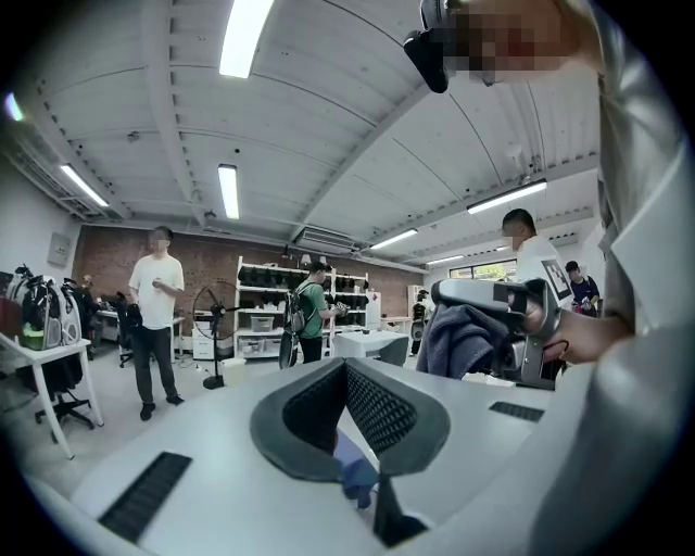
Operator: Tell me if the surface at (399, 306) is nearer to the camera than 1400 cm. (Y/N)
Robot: Y.
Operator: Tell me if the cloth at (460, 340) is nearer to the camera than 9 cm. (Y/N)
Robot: N.
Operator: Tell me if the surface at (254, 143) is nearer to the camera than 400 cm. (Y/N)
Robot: Y.
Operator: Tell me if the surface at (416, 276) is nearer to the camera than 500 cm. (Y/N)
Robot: N.
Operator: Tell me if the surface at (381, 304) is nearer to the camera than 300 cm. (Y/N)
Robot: N.
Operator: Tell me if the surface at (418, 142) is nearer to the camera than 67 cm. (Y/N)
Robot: N.
